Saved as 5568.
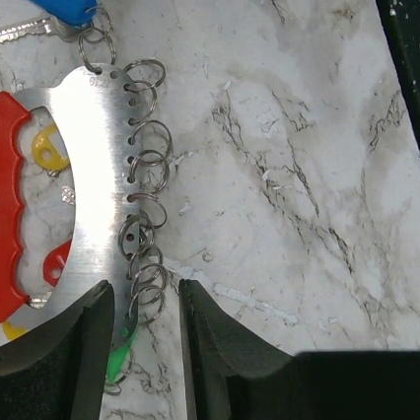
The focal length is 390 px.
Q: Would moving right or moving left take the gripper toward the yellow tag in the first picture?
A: left
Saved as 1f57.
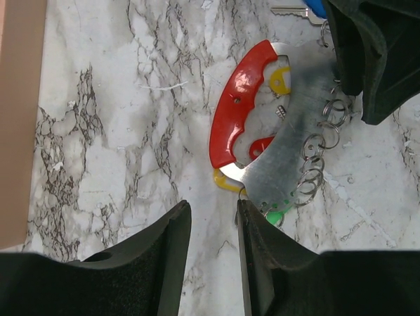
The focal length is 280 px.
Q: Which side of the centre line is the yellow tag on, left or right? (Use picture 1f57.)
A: right
